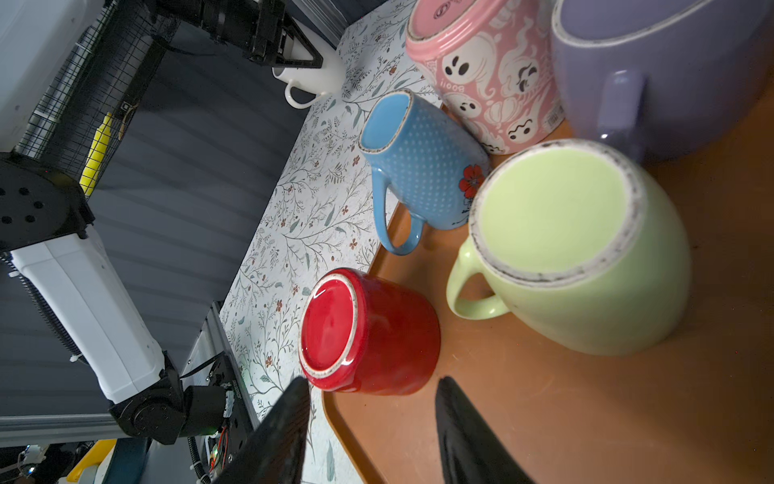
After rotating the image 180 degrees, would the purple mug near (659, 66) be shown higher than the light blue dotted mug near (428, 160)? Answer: no
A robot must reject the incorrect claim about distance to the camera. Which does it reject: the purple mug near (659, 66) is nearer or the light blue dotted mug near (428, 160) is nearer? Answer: the light blue dotted mug is nearer
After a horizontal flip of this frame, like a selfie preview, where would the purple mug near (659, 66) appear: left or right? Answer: left
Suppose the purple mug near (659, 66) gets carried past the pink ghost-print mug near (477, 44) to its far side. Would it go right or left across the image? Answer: left
